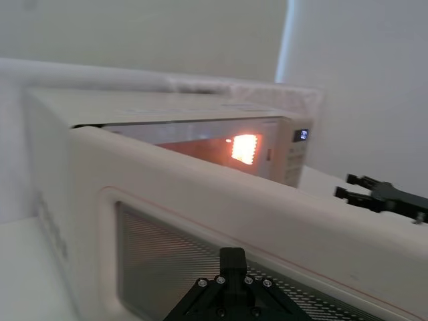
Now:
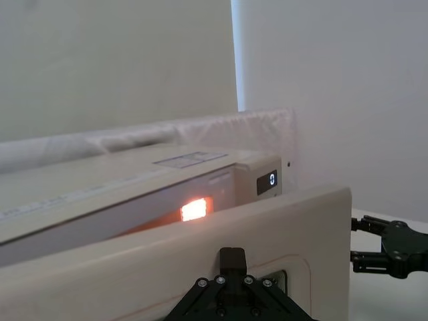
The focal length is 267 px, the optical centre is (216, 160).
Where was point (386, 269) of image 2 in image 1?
[367, 205]
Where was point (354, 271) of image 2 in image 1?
[347, 203]
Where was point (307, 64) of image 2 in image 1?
[350, 52]
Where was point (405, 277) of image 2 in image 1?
[378, 212]
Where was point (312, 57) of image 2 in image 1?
[356, 46]
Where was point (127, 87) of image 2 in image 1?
[194, 41]
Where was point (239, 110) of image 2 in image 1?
[277, 81]
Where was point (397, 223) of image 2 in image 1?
[385, 183]
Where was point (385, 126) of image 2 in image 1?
[403, 122]
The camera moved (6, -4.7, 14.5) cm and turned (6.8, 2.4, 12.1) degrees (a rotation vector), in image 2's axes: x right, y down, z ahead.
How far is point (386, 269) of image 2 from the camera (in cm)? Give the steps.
Match in image 1: (367, 205)
Lens distortion: small
Corrected for the turn = (367, 205) rotated by (-6.8, -2.4, -12.1) degrees = (365, 205)
Shift in y = 205 − 269 = -64 px
Pixels from centre = 205 − 160 = 45 px
Depth = (focal length × move down − pixels from centre × move ahead) ÷ shift = (267 × (-4.7) − 45 × 14.5) ÷ (-64) = (-1254.9 − 652.5) ÷ (-64) = -1907.4 ÷ (-64) = 29.8 cm
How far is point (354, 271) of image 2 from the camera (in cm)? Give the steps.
Match in image 1: (347, 203)
Lens distortion: small
Corrected for the turn = (347, 203) rotated by (-6.8, -2.4, -12.1) degrees = (345, 207)
Shift in y = 207 − 271 = -64 px
Pixels from centre = 207 − 160 = 47 px
Depth = (focal length × move down − pixels from centre × move ahead) ÷ shift = (267 × (-4.7) − 47 × 14.5) ÷ (-64) = (-1254.9 − 681.5) ÷ (-64) = -1936.4 ÷ (-64) = 30.3 cm
